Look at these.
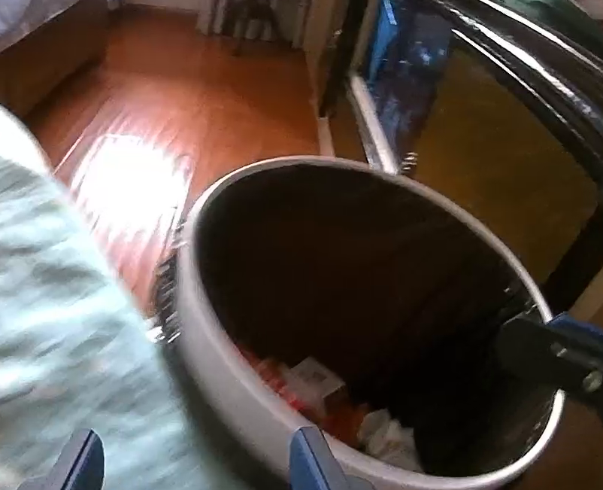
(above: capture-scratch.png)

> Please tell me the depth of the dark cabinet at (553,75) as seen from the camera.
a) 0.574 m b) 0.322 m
b
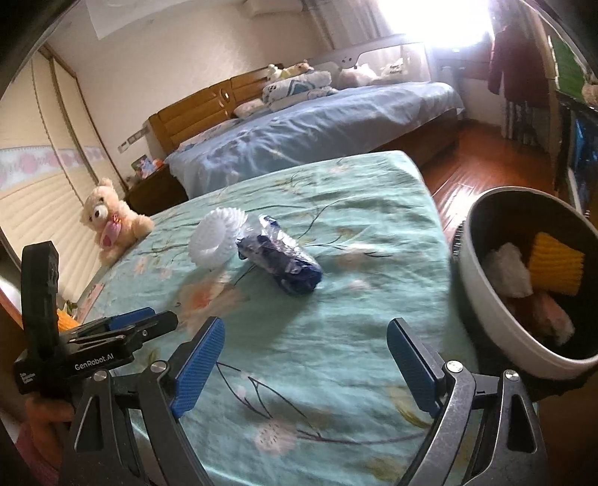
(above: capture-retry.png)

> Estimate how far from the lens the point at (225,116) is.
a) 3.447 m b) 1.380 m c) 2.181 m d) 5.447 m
c
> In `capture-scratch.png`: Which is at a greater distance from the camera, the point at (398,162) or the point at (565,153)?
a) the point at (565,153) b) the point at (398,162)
b
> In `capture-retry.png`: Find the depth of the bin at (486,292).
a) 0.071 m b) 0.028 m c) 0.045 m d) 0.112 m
d
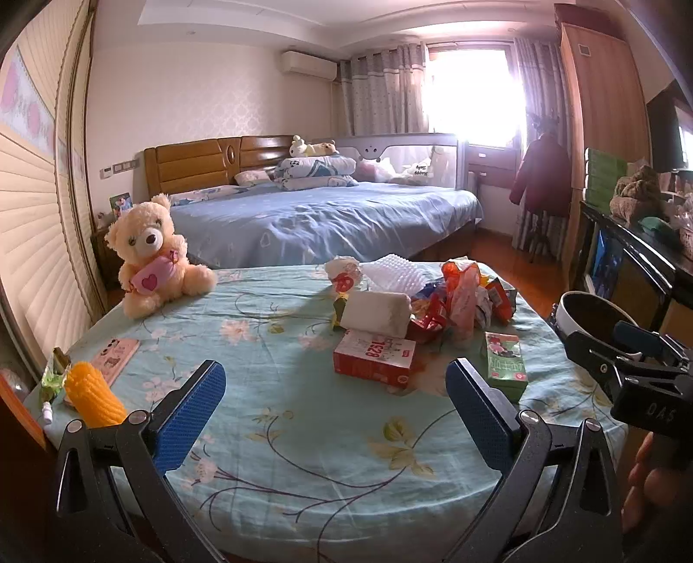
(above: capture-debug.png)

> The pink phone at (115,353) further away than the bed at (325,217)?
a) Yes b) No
b
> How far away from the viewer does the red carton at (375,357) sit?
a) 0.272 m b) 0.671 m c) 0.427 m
a
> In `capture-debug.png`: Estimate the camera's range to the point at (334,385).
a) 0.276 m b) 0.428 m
a
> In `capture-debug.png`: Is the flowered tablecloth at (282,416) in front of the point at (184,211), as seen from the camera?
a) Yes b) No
a
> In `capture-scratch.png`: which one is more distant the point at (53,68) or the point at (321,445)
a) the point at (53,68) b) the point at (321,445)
a
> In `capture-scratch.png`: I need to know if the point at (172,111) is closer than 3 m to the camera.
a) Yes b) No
a
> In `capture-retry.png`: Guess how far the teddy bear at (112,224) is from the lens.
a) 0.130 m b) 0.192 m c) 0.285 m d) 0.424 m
d
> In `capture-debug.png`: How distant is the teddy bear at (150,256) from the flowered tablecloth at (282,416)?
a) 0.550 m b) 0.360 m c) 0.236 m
b
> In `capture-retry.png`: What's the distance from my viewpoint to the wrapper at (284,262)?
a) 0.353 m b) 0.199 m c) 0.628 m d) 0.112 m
b
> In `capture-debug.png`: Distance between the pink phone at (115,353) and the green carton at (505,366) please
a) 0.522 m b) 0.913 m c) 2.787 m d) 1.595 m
a
